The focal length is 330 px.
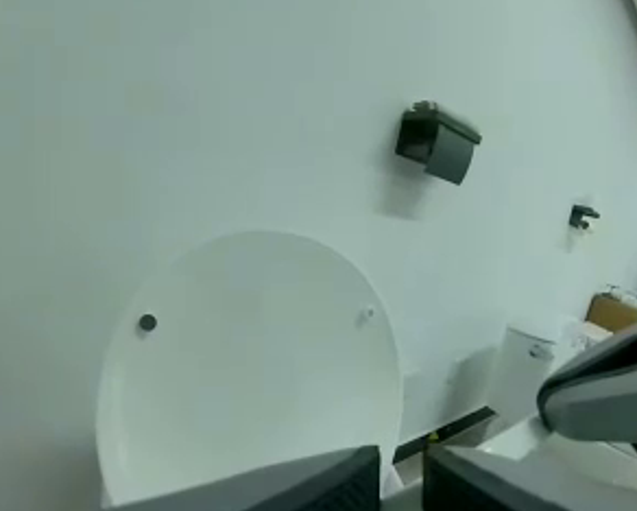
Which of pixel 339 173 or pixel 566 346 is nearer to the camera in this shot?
pixel 339 173

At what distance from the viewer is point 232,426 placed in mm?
350

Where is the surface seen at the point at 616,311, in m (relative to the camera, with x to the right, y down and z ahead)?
(1.898, 0.331, 1.547)

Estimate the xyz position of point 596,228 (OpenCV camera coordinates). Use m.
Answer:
(1.572, -0.198, 1.463)

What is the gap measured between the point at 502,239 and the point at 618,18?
157.5 centimetres

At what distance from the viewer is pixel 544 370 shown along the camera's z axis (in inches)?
30.46

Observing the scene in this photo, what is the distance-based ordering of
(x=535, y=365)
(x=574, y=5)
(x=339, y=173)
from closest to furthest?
(x=339, y=173)
(x=535, y=365)
(x=574, y=5)

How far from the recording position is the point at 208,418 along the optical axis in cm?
33.7

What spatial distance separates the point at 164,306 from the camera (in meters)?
0.313

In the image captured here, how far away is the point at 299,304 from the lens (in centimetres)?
38.3

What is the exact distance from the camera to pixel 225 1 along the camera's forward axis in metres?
0.509

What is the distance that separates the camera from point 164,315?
0.313 meters

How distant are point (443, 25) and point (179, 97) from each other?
2.081 feet

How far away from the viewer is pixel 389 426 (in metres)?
0.431

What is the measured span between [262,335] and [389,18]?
69.8 centimetres

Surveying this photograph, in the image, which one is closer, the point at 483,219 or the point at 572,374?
the point at 572,374

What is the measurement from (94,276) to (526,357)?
42.72 inches

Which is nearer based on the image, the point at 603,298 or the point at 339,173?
the point at 339,173

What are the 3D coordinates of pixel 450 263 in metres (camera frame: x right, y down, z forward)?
(0.387, 0.019, 0.918)

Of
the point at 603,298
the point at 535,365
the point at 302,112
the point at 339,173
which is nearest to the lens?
the point at 302,112

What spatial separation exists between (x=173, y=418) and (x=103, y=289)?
0.326 meters

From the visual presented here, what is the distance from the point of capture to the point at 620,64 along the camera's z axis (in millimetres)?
1213

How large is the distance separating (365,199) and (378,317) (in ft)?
1.223
